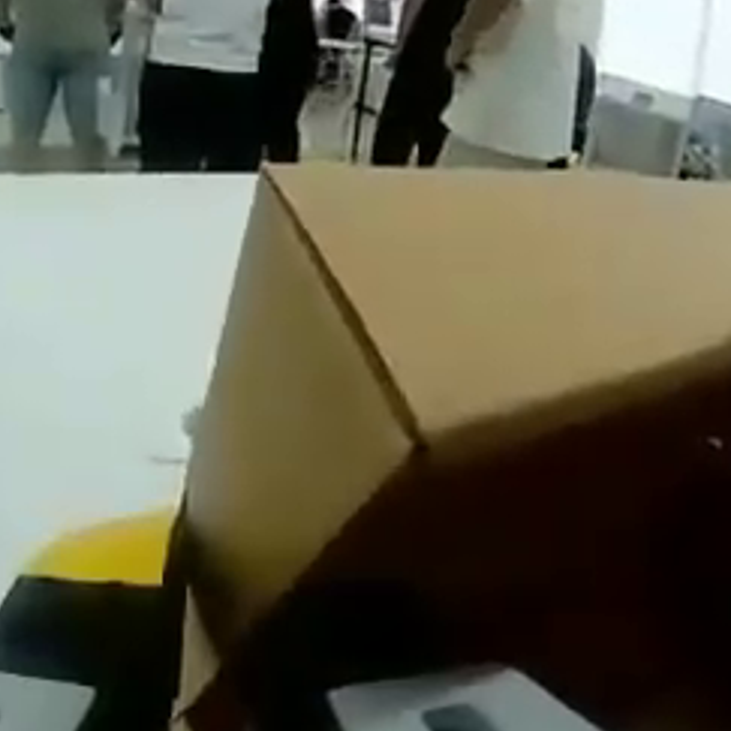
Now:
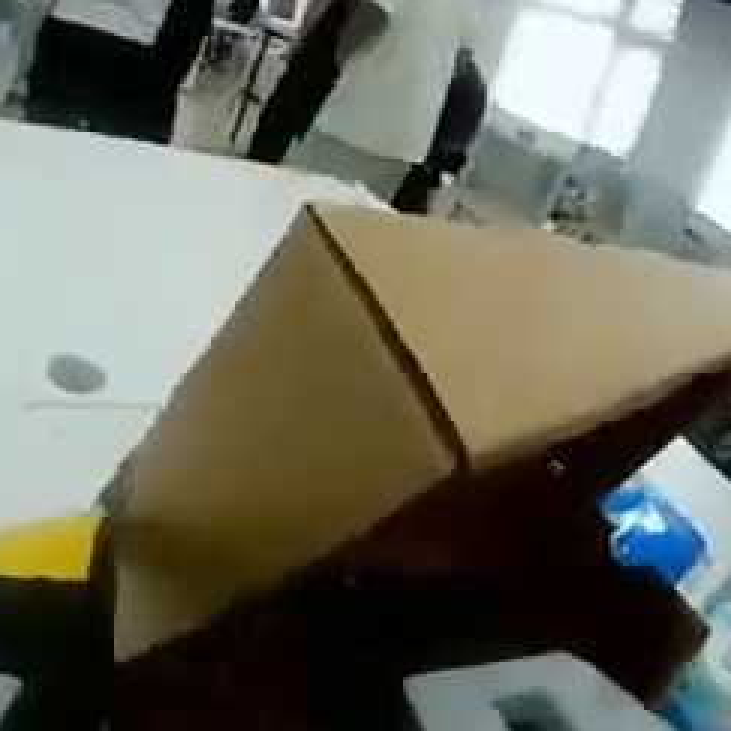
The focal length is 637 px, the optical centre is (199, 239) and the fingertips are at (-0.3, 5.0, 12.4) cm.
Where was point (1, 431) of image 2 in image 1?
[114, 469]
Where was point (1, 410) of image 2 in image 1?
[119, 454]
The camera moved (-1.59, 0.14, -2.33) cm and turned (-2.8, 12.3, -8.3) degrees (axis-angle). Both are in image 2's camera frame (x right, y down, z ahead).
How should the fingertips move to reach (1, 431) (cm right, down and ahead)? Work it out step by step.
Match in image 1: (114, 469)
Lens distortion: too large to triangulate
Estimated depth ≈ 34.4 cm
Right of the camera ≈ -11.4 cm
Down from the camera ≈ 11.1 cm
Offset = (right, down, depth) - fingertips = (-11.4, 11.1, 34.4) - (-0.3, 5.0, 12.4) = (-11.1, 6.1, 22.0) cm
Between the fingers? no
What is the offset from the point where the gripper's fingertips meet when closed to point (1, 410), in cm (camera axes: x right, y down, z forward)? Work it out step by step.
Match in image 1: (119, 454)
Lens distortion: too large to triangulate
Estimated depth ≈ 36.1 cm
Right of the camera ≈ -11.9 cm
Down from the camera ≈ 10.3 cm
Offset = (right, down, depth) - fingertips = (-11.9, 10.3, 36.1) - (-0.3, 5.0, 12.4) = (-11.6, 5.3, 23.7) cm
Between the fingers? no
